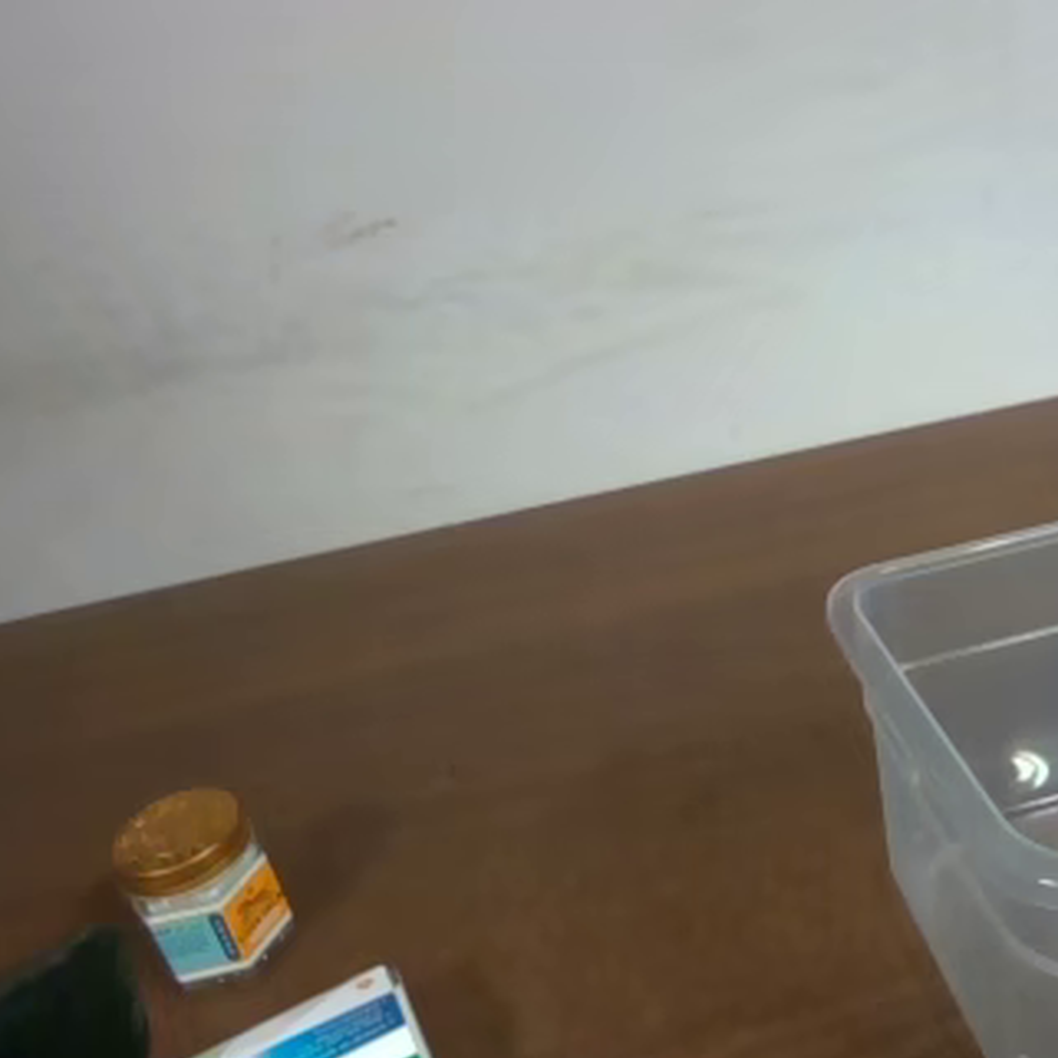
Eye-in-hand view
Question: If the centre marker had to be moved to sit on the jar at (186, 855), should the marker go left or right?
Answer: left

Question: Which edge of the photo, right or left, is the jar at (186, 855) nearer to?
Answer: left

